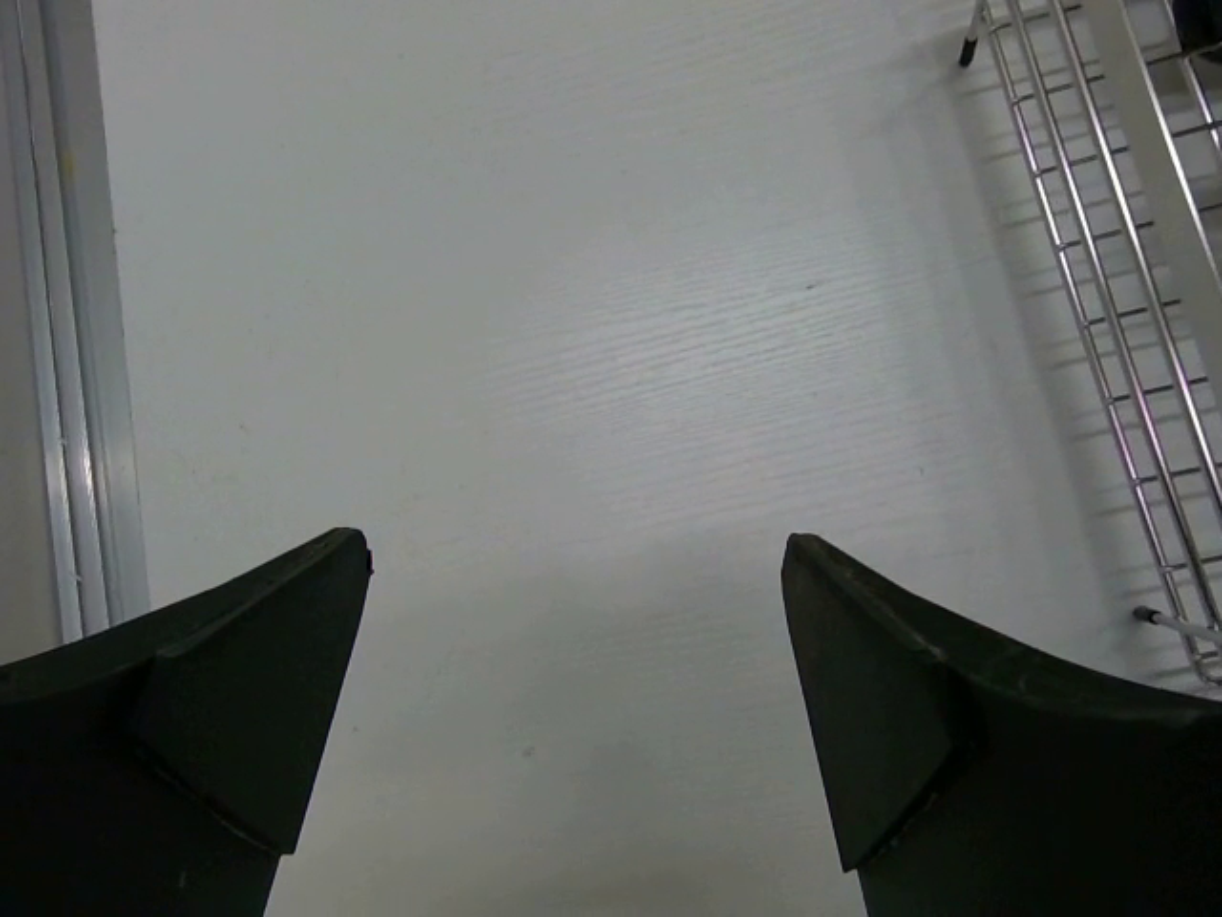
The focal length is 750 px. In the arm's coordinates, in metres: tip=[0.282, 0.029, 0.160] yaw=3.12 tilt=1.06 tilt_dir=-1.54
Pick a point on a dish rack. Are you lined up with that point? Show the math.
Dish rack: pixel (1152, 115)
Going straight down, the gripper lands at: (622, 572)
Offset right in the picture ~ 0.144 m
Offset up in the picture ~ 0.112 m
Picture right, in the arm's axes = (cos(yaw), sin(yaw)) = (cos(3.12), sin(3.12)) = (-1.000, 0.022)
Picture up, in the arm's axes = (-sin(yaw), cos(yaw)) = (-0.022, -1.000)
Move = offset right * picture right + offset up * picture up = 0.144 * (-1.000, 0.022) + 0.112 * (-0.022, -1.000) = (-0.146, -0.109) m
Target = tip + move = (0.282, 0.029) + (-0.146, -0.109) = (0.136, -0.080) m
Distance to move = sqrt((-0.146)**2 + (-0.109)**2) = 0.182 m
Lined up (within 0.02 m)? 0.182 >= 0.02, so no
